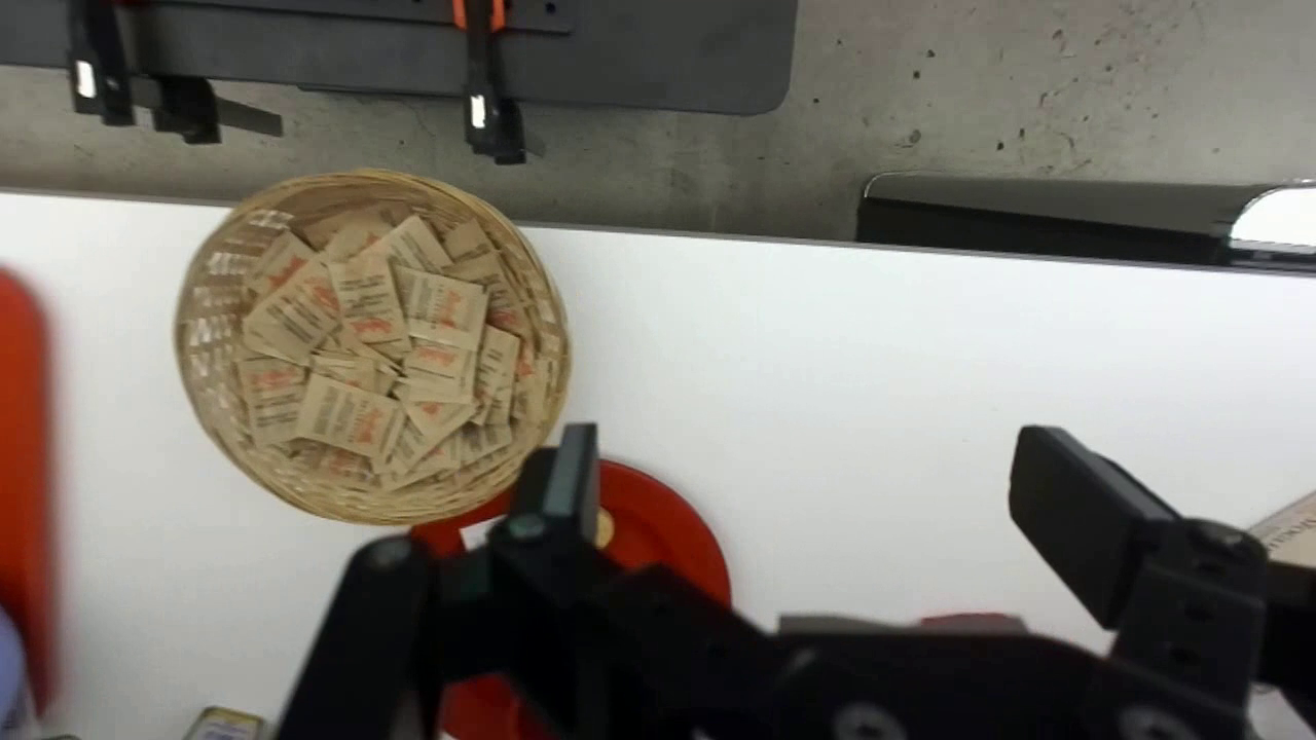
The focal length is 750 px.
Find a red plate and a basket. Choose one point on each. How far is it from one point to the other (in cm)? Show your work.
Red plate: pixel (660, 535), depth ≈ 58.0 cm
Basket: pixel (303, 198), depth ≈ 43.4 cm
Difference across the image ≈ 30.5 cm
Depth difference = 58.0 − 43.4 = 14.6 cm
Straight-line distance = √(difference across the image² + depth difference²) = √(30.5² + 14.6²) = 33.8 cm
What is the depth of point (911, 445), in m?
0.588
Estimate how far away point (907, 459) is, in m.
0.590
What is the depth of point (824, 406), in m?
0.574
